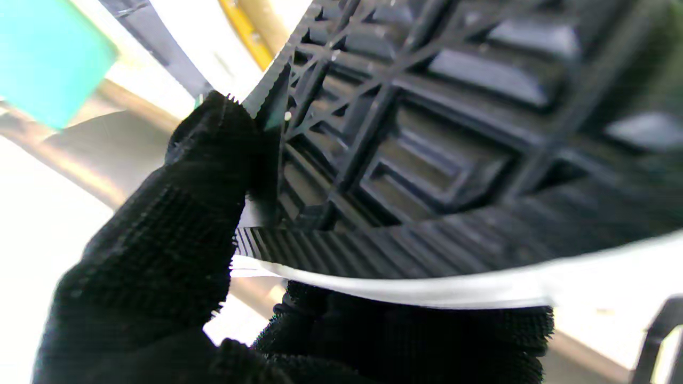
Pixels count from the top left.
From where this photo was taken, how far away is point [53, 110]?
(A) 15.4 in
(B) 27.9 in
A
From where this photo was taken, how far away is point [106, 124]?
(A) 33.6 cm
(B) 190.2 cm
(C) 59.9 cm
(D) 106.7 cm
C
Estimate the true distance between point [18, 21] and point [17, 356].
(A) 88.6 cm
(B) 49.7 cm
B
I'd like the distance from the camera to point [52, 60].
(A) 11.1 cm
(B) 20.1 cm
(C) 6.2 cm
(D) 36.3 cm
D
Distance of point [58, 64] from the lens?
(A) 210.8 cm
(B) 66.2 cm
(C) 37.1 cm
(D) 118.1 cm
C
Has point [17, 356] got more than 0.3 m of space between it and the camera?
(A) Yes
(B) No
A
